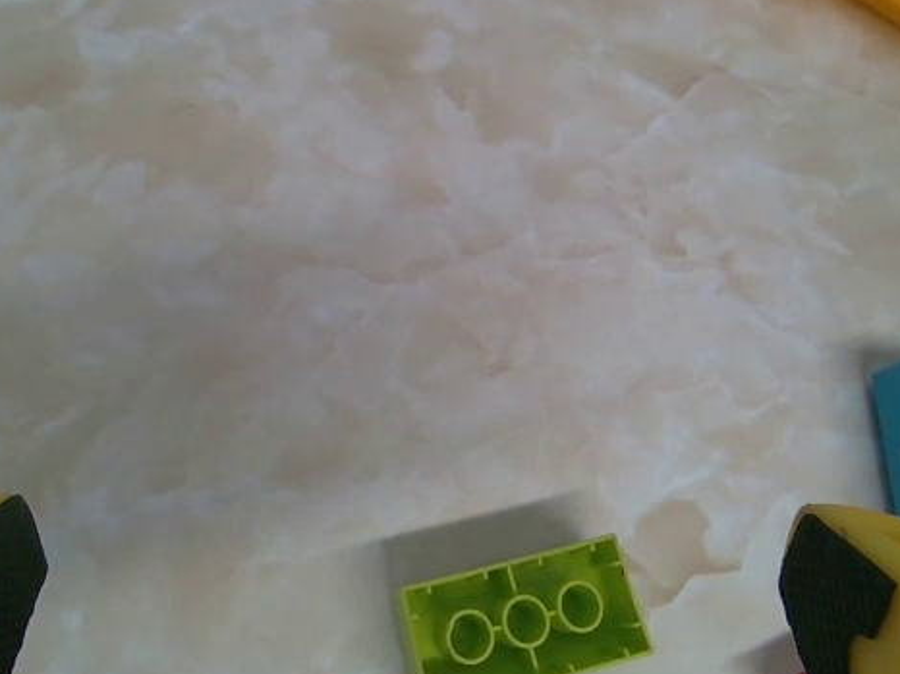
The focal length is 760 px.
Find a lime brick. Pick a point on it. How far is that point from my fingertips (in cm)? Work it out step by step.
Where the fingertips would meet: at (409, 538), depth ≈ 9.4 cm
Lime brick: at (526, 622), depth ≈ 20.7 cm
Ahead = object depth - fingertip depth = 20.7 - 9.4 = 11.3 cm
Right of the fingertips ≈ 3.3 cm
Down from the fingertips ≈ 6.5 cm
Distance = sqrt(ahead^2 + right^2 + down^2) = sqrt(11.3^2 + 3.3^2 + 6.5^2) = 13.4 cm
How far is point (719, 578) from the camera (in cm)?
23.6
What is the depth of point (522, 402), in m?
0.253
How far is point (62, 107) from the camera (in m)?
0.278
